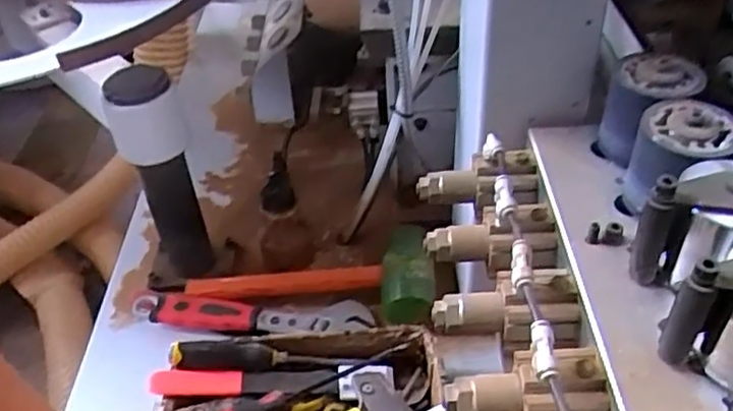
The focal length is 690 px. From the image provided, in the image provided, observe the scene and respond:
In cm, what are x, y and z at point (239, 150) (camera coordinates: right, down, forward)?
(-21.4, -9.4, 116.0)

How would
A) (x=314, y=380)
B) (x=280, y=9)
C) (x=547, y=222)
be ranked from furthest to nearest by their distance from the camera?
(x=280, y=9), (x=314, y=380), (x=547, y=222)

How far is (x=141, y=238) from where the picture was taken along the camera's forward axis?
99.6 cm

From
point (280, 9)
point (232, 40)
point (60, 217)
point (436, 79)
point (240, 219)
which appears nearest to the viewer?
point (436, 79)

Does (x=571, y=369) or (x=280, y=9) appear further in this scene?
(x=280, y=9)

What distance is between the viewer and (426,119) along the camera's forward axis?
919mm

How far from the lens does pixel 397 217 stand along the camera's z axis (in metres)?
0.986

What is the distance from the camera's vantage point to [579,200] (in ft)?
1.818

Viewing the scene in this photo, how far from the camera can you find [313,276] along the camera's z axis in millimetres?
856

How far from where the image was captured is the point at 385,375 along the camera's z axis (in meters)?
0.750

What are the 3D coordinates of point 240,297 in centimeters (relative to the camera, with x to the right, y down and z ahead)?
(-16.0, 11.7, 87.2)

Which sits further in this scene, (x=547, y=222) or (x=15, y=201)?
(x=15, y=201)

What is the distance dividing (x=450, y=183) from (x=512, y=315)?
16.2cm

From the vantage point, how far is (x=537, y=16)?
23.95 inches

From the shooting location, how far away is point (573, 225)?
0.534 metres

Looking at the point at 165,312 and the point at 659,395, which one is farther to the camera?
the point at 165,312

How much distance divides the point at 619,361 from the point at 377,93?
56.4 centimetres

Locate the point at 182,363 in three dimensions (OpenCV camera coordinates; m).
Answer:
(-0.196, 0.169, 0.733)

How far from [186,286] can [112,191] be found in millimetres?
900

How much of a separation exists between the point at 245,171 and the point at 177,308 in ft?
0.991

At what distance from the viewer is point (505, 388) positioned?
451 mm

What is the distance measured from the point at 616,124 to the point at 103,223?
4.579ft

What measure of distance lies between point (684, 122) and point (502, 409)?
250 mm
